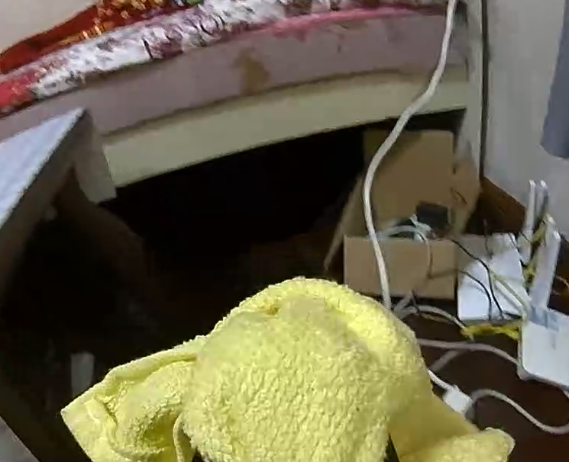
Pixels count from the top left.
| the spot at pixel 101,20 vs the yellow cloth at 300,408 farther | The spot at pixel 101,20. |
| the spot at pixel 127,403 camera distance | 11.4 cm. |
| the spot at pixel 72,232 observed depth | 70.7 cm. |
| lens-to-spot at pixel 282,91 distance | 81.2 cm. |
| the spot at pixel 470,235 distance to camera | 93.5 cm. |
